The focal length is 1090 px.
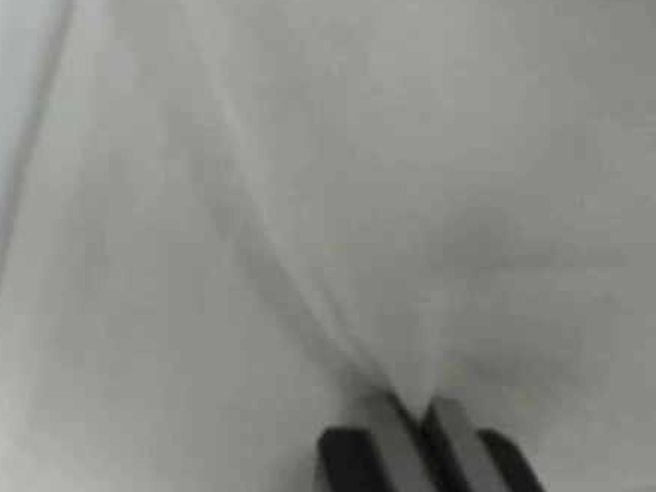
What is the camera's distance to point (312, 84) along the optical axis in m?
0.151

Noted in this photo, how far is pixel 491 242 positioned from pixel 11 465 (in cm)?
8.7

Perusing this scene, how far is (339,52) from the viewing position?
0.494 feet

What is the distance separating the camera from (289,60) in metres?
0.151

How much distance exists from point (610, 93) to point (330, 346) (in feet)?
0.170

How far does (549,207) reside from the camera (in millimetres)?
156

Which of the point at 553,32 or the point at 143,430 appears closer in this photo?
the point at 553,32

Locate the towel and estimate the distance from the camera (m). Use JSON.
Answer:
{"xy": [561, 142], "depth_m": 0.153}

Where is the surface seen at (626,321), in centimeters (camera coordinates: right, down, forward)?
(4.2, 1.1, 16.2)

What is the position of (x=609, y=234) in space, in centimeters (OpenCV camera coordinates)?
(3.8, -0.1, 15.7)

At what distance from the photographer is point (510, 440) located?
0.521ft

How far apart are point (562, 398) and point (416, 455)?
0.028 metres

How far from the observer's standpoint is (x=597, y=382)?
16.6cm

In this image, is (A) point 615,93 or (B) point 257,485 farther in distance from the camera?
(B) point 257,485

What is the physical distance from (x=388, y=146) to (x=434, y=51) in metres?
0.014

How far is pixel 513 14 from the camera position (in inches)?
5.90

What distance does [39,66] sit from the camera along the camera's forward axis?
0.160 m
